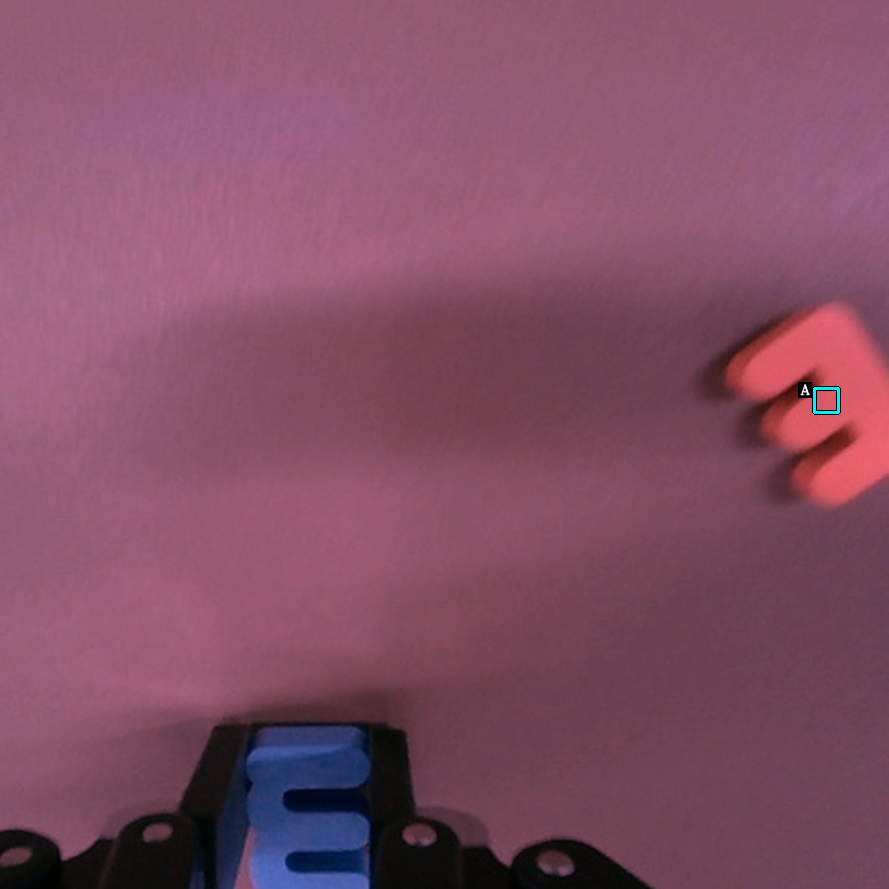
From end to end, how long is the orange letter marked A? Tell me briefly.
The estimated length of the orange letter marked A is 33 mm.
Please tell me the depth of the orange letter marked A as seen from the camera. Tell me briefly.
The camera sees the orange letter marked A at a depth of 136 mm.
